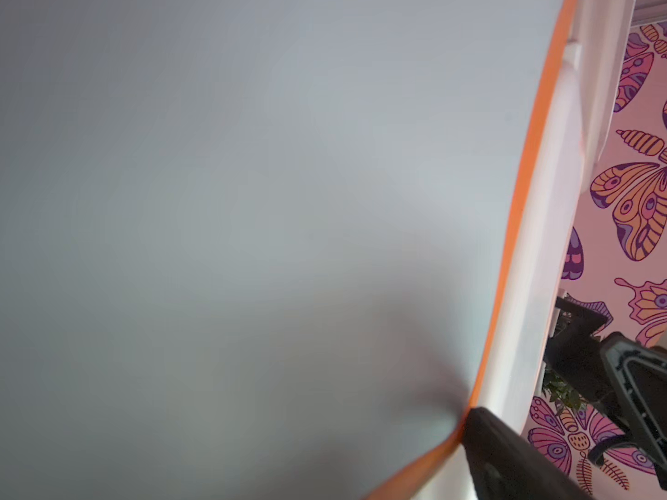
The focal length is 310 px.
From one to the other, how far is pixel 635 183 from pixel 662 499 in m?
0.505

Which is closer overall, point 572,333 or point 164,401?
point 164,401

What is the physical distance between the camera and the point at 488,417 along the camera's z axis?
0.091 metres

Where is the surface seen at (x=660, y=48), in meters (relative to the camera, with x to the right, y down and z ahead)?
(0.595, -0.346, 0.607)

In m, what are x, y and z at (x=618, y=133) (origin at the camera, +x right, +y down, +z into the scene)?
(0.547, -0.209, 0.633)

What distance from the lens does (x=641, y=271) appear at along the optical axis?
0.598 meters

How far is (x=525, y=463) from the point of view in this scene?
0.252ft

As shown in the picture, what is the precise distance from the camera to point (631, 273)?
604mm

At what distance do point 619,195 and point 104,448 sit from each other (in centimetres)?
82.6

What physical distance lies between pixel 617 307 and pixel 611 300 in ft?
0.048

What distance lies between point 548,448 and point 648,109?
0.631 m

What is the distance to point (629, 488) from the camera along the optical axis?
56.8cm

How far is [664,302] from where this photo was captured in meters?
0.576

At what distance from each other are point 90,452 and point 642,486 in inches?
32.82

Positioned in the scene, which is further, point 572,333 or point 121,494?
point 572,333

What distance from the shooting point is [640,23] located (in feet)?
2.020

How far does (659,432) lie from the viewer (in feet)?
0.710

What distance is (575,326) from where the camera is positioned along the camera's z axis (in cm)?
30.9

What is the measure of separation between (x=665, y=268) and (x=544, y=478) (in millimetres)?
734

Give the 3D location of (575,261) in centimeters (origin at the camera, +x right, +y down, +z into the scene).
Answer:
(48.3, 2.2, 65.3)
